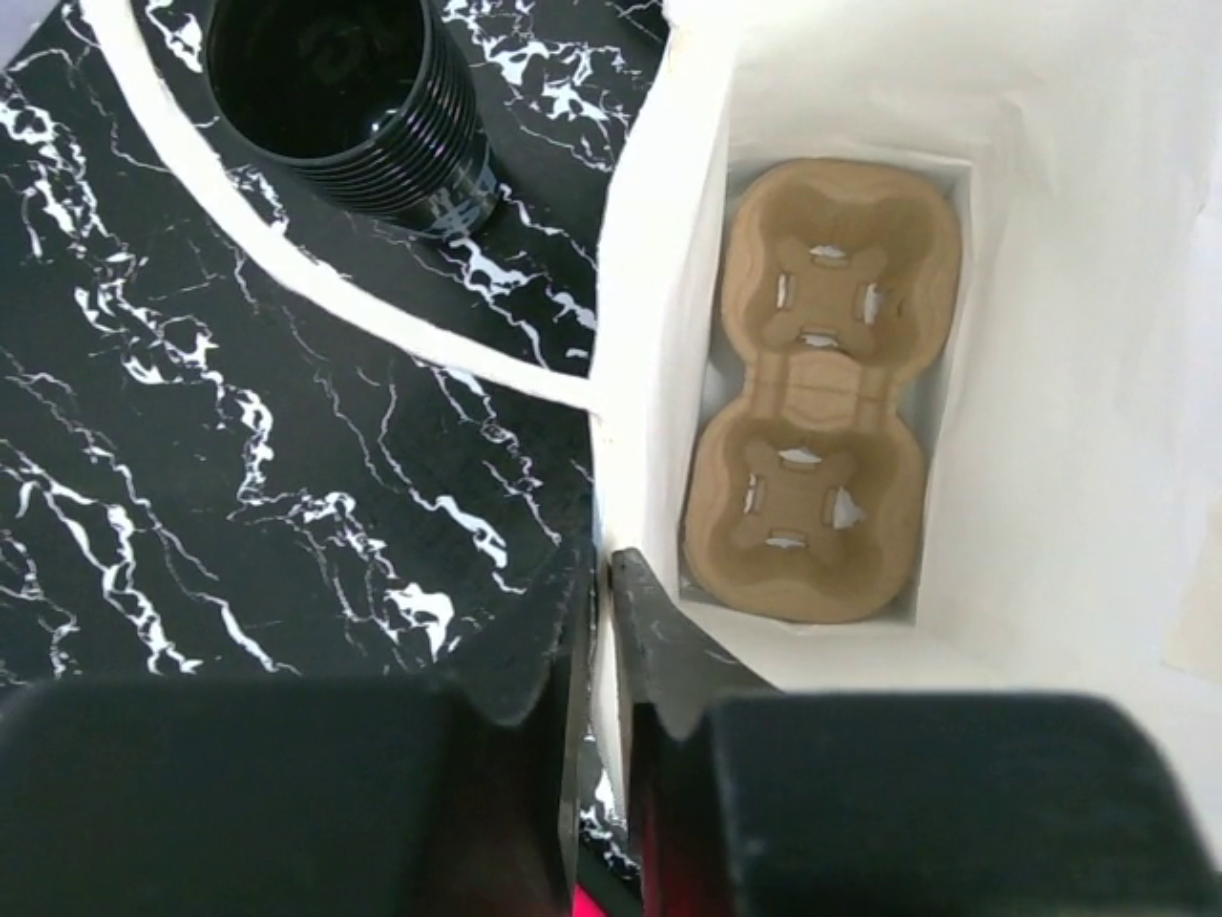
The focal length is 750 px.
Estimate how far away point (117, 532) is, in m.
0.438
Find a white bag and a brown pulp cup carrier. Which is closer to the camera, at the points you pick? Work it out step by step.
White bag: pixel (1062, 115), depth: about 24.3 cm
Brown pulp cup carrier: pixel (846, 249), depth: about 38.3 cm
Comparison: 24.3 < 38.3
Closer to the camera: white bag
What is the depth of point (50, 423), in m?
0.444
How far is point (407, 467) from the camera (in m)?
0.417
